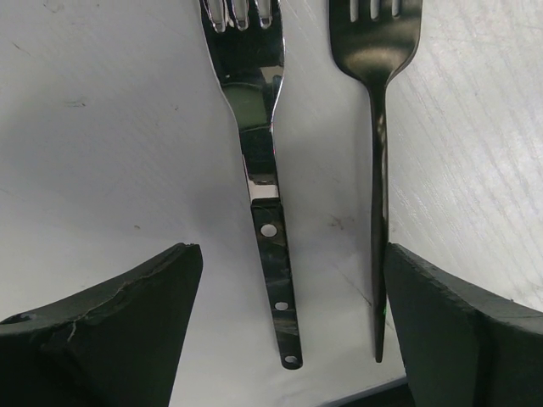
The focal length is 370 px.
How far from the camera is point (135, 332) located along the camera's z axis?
0.310ft

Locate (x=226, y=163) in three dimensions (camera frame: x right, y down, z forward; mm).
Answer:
(-17, -15, 141)

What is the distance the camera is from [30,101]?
13.2 centimetres

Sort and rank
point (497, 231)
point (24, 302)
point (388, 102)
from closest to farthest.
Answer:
point (388, 102) < point (497, 231) < point (24, 302)

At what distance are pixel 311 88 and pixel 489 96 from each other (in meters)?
0.060

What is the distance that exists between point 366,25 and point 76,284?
0.569ft

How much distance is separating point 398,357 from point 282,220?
128 mm

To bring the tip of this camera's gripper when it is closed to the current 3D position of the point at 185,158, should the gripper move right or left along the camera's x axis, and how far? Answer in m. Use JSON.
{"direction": "left", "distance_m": 0.040}

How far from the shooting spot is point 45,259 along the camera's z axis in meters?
0.177

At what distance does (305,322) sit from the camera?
7.59 inches

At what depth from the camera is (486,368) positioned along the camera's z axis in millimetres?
68

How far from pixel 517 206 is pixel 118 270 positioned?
17.9 cm

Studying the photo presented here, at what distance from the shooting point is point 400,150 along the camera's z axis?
13.3 cm

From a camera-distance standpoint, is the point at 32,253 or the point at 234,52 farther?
the point at 32,253

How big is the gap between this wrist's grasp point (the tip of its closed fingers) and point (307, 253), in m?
0.018

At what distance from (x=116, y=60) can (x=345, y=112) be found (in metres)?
0.077

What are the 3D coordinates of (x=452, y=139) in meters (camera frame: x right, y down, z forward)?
(0.065, -0.023, 0.129)

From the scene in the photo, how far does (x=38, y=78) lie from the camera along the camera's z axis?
0.127 metres

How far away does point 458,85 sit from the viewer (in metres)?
0.118

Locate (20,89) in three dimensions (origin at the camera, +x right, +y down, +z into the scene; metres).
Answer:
(-0.085, -0.039, 0.130)

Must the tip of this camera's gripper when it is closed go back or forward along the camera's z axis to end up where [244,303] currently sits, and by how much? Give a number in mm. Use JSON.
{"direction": "forward", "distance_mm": 38}

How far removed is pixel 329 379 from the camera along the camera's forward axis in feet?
0.734

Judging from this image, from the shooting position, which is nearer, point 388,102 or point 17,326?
point 17,326

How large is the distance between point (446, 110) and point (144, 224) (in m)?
0.127

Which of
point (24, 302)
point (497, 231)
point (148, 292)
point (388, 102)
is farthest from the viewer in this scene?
point (24, 302)

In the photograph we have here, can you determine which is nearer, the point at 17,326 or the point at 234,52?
the point at 17,326

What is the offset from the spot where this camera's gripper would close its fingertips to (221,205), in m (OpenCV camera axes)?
(-0.028, -0.019, 0.003)
